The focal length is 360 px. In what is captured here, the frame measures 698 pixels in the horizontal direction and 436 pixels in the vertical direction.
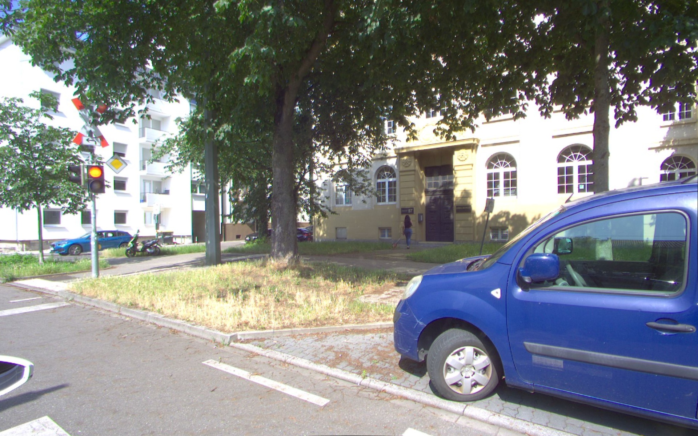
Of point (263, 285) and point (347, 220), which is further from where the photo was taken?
point (347, 220)

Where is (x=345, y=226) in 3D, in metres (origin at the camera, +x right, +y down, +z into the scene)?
(-0.26, 0.12, 23.65)

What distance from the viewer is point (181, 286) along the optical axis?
7.82m

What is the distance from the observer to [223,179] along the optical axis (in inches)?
723

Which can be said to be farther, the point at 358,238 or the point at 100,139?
the point at 358,238

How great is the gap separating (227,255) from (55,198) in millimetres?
6083

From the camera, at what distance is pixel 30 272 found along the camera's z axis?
10.8 meters

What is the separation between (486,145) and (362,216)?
8.34 metres

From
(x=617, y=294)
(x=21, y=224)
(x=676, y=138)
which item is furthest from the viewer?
(x=21, y=224)

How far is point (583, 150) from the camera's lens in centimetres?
2036

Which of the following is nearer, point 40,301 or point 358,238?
point 40,301

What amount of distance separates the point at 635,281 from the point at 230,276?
306 inches

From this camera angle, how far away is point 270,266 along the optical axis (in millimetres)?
8906

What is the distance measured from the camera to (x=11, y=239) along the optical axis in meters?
26.4

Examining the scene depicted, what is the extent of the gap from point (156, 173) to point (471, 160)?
2741 cm

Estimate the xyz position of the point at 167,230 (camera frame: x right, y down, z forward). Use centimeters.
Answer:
(-1604, 52, 3146)

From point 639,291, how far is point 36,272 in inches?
568

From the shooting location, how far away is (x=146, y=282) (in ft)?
24.8

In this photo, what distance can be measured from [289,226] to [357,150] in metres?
5.91

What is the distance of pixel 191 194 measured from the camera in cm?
3328

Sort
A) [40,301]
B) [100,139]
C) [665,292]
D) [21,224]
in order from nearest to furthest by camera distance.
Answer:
1. [665,292]
2. [40,301]
3. [100,139]
4. [21,224]

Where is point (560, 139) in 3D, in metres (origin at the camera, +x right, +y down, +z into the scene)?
(9.98, -3.86, 16.86)

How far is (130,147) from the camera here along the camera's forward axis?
31276 millimetres
